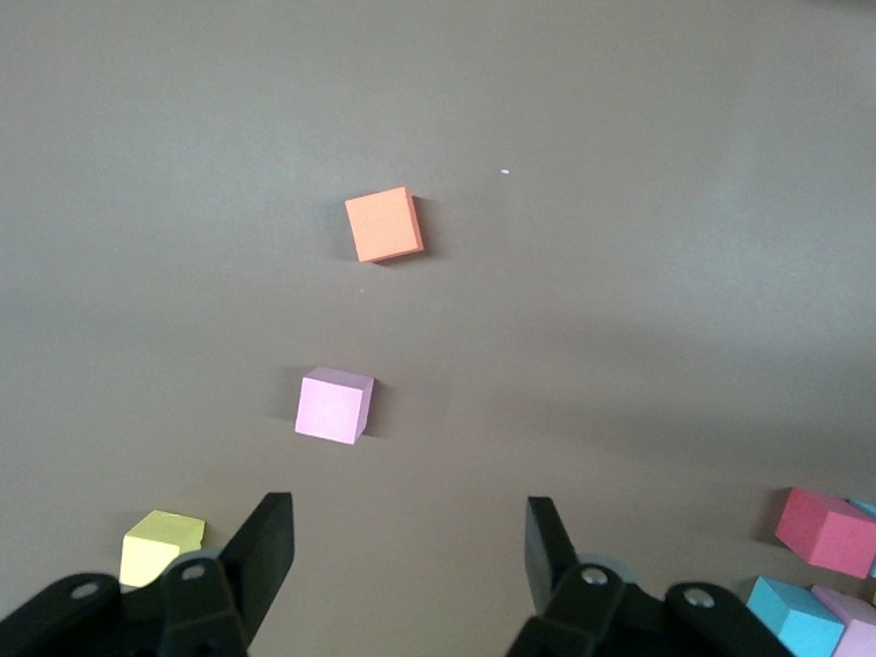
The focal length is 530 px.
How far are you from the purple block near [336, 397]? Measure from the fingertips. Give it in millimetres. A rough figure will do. About 388mm
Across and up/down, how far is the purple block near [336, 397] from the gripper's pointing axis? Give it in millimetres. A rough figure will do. 98mm left; 35mm down
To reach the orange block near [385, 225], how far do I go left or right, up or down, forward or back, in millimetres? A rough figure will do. 45mm left; 136mm up; 359mm forward
